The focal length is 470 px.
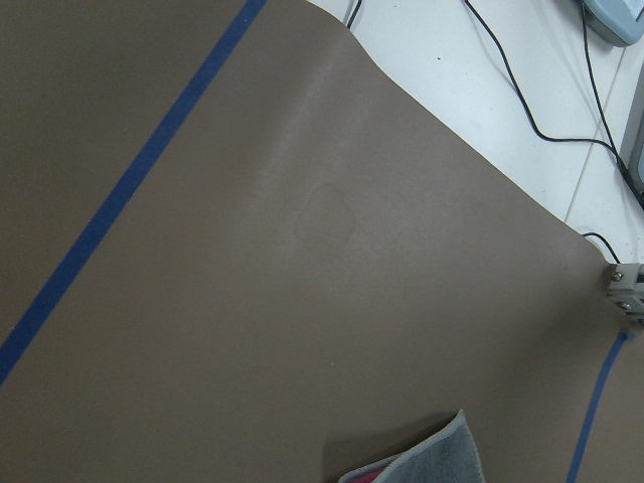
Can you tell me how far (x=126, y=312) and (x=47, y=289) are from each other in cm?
4.1

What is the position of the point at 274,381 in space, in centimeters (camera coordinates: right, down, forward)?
(-3.0, 8.6, 29.0)

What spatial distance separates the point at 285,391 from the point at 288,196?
0.407 ft

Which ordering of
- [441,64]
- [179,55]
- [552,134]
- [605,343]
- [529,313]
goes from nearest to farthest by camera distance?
[179,55] → [529,313] → [605,343] → [441,64] → [552,134]

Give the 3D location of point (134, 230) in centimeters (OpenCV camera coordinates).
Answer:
(-10.6, -0.7, 26.5)

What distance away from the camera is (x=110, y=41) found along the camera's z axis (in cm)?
26.9

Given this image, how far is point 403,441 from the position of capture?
12.73 inches

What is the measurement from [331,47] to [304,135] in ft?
0.222

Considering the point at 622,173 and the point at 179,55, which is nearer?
the point at 179,55

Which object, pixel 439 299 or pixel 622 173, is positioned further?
pixel 622 173

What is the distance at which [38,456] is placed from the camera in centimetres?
23.7

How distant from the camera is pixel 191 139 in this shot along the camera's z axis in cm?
28.3

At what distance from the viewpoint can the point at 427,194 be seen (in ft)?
1.150

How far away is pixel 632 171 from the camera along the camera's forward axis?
60.1 centimetres

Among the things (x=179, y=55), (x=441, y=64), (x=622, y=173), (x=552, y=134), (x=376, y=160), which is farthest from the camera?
(x=622, y=173)

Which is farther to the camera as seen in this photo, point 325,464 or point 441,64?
point 441,64

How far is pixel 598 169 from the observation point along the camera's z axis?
1.931ft

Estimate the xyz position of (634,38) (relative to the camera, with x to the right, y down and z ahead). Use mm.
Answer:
(400, -262, 594)

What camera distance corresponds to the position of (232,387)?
0.917 ft

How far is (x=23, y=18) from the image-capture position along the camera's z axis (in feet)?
0.828

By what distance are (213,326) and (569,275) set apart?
304mm

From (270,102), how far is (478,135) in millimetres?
295

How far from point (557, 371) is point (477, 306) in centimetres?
9.9
